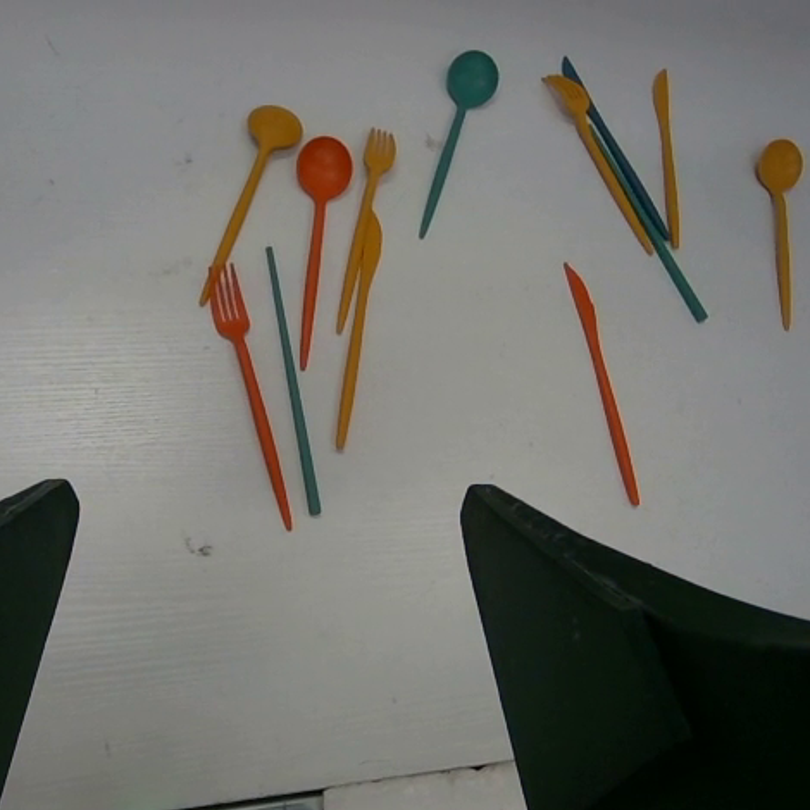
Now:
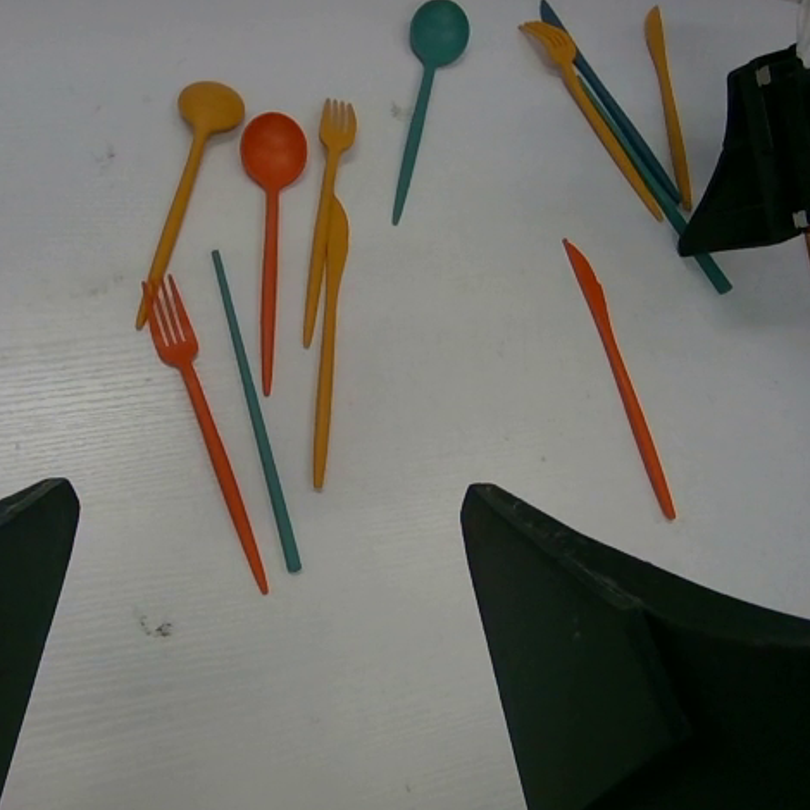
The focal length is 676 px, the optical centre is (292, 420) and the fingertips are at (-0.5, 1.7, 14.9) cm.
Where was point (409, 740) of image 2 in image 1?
[400, 661]
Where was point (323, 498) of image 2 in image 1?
[343, 458]
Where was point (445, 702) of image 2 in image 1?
[435, 634]
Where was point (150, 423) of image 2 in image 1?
[206, 383]
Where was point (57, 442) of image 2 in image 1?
[129, 391]
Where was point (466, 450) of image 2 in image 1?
[466, 431]
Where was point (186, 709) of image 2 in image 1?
[218, 615]
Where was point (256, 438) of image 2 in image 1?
[292, 404]
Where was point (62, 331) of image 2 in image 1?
[139, 302]
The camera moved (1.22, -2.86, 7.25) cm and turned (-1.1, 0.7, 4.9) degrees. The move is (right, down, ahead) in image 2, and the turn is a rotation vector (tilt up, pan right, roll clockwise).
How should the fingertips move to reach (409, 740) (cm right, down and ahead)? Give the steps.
In image 1: (400, 661)
Lens distortion: small
Corrected for the turn = (400, 661) rotated by (1.1, -0.7, -4.9) degrees = (410, 636)
Disparity in y = 636 - 740 = -104 px
Pixels from centre = 636 - 420 = 216 px
Depth = (focal length · move down - pixels from centre · move ahead) / disparity = (676 · (-2.86) - 216 · 7.25) / (-104) = (-1933.36 - 1566) / (-104) = -3499.36 / (-104) = 33.6 cm
Right of the camera ≈ 5.9 cm
Down from the camera ≈ 16.1 cm
Offset = (right, down, depth) - fingertips = (5.9, 16.1, 33.6) - (-0.5, 1.7, 14.9) = (6.4, 14.4, 18.7) cm
Between the fingers? no
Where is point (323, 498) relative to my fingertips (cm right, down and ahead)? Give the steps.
In image 1: (343, 458)
Lens distortion: small
Corrected for the turn = (343, 458) rotated by (1.1, -0.7, -4.9) degrees = (337, 441)
Disparity in y = 441 - 498 = -57 px
Pixels from centre = 441 - 420 = 21 px
Depth = (focal length · move down - pixels from centre · move ahead) / disparity = (676 · (-2.86) - 21 · 7.25) / (-57) = (-1933.36 - 152.25) / (-57) = -2085.61 / (-57) = 36.6 cm
Right of the camera = (x - centre x) · depth / focal length = (323 - 292) · 36.6 / 676 = 1.7 cm
Down from the camera = (y - centre y) · depth / focal length = (498 - 420) · 36.6 / 676 = 4.2 cm
Offset = (right, down, depth) - fingertips = (1.7, 4.2, 36.6) - (-0.5, 1.7, 14.9) = (2.2, 2.5, 21.7) cm
Between the fingers? no
